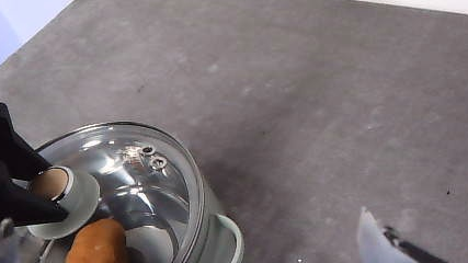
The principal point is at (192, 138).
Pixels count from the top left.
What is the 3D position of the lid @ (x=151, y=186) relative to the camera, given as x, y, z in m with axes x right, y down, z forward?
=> (-0.044, 0.051, 0.526)
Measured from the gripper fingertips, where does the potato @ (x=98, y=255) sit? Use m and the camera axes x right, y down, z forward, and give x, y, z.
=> (-0.088, 0.084, 0.328)
